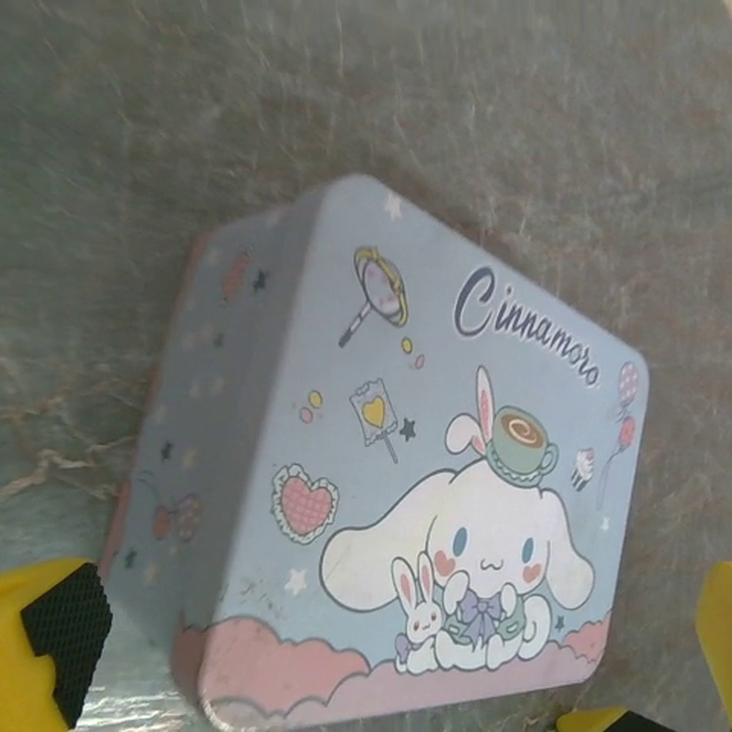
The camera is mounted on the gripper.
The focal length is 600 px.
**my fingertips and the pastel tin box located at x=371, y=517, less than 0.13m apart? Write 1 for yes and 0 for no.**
1

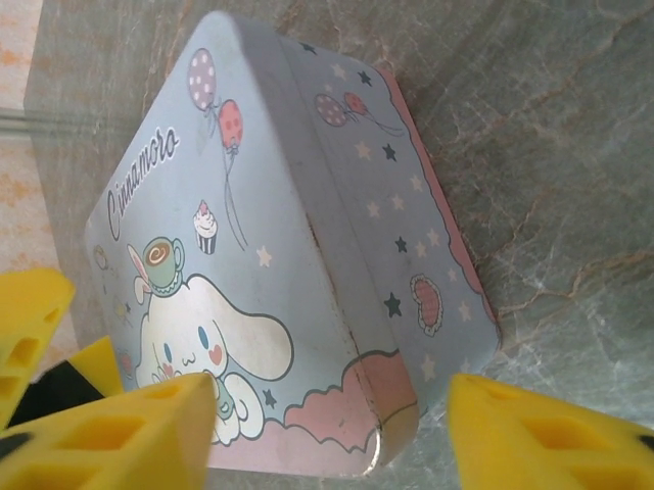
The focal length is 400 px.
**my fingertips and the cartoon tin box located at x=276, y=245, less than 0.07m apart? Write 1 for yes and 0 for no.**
1

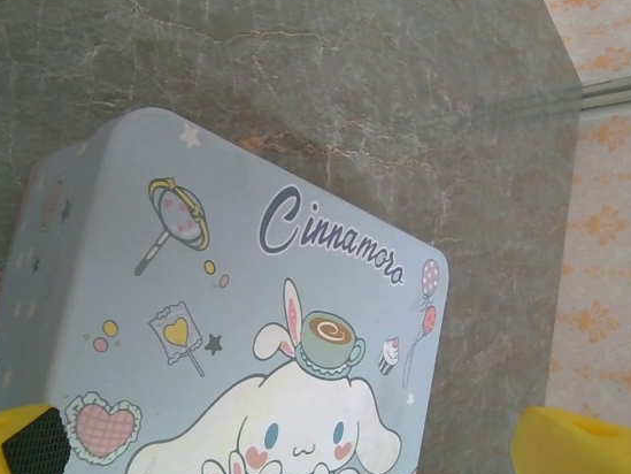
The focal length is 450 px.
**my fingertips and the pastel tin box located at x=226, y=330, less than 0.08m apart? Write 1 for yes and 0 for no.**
1

